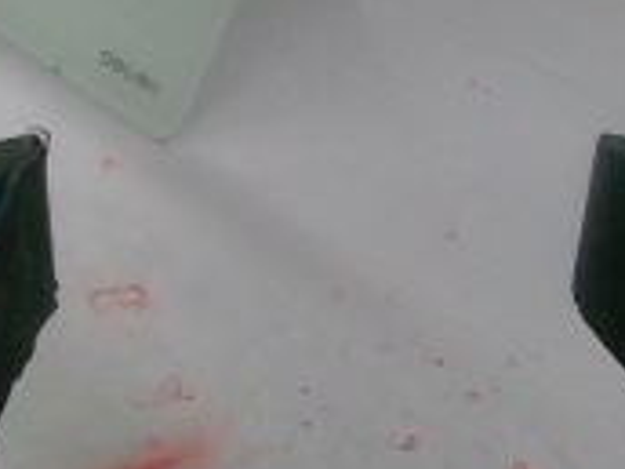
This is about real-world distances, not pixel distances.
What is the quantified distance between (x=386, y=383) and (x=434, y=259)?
4.6 cm

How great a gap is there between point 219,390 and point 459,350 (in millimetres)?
66

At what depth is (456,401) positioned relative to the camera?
202 mm

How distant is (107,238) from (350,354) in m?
0.069

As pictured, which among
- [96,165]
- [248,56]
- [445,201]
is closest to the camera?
[96,165]

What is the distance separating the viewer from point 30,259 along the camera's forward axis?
9.2 centimetres

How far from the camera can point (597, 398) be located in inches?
8.51

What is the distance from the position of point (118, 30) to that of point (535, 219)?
14.2 cm

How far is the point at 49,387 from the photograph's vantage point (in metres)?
0.172

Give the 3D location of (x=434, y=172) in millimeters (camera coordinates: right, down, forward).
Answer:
(39, -20, 257)

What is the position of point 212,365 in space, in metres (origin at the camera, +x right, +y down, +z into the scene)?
(-0.024, 0.030, 0.188)

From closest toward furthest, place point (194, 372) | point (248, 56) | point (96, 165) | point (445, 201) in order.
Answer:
point (194, 372) < point (96, 165) < point (445, 201) < point (248, 56)

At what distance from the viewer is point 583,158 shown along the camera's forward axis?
0.937 feet

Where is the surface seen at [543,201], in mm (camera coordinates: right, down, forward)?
(74, -11, 263)

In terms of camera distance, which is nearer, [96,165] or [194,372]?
[194,372]

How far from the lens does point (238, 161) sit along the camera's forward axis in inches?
9.25

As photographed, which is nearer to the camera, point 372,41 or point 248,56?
point 248,56

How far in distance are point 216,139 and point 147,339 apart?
0.075 m

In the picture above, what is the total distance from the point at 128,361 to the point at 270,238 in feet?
0.182

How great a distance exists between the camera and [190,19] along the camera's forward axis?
0.215 metres

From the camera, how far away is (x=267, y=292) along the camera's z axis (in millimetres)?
207

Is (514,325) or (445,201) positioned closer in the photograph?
(514,325)

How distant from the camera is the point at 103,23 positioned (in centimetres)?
22.5
